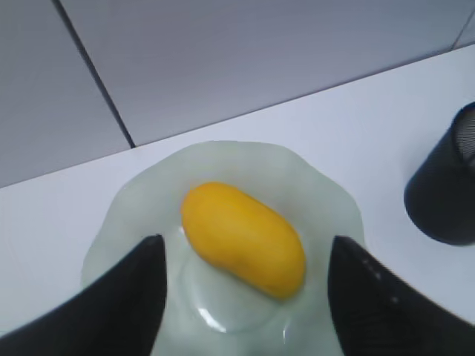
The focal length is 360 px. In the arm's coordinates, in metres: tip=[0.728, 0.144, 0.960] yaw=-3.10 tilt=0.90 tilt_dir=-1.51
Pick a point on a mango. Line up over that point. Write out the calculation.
Mango: pixel (244, 239)
Where the gripper would land: (247, 328)
Offset right in the image ≈ -0.002 m
Offset up in the image ≈ 0.050 m
Image right, in the arm's axes = (cos(yaw), sin(yaw)) = (cos(-3.10), sin(-3.10)) = (-0.999, -0.042)
Image up, in the arm's axes = (-sin(yaw), cos(yaw)) = (0.042, -0.999)
Move = offset right × image right + offset up × image up = -0.002 × (-0.999, -0.042) + 0.050 × (0.042, -0.999) = (0.004, -0.050) m
Target = tip + move = (0.728, 0.144) + (0.004, -0.050) = (0.732, 0.094) m
Length of the move = √(0.004² + (-0.050)²) = 0.050 m
Lined up to begin with (within 0.02 m)? 0.050 ≥ 0.02, so no
